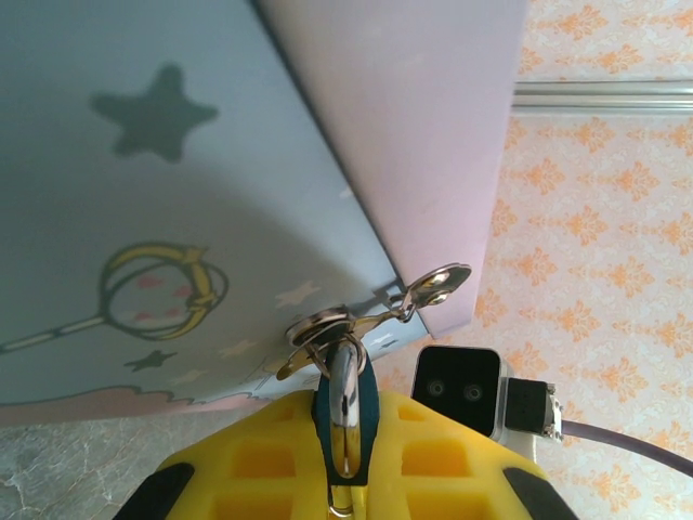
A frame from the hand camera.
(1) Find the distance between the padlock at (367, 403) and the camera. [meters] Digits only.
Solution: 0.077
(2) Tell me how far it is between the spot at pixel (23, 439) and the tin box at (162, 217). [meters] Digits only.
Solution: 0.143
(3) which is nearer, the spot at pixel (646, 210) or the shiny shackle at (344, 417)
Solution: shiny shackle at (344, 417)
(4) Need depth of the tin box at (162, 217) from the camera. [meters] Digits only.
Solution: 0.043
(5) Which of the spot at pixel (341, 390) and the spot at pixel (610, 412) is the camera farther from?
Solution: spot at pixel (610, 412)
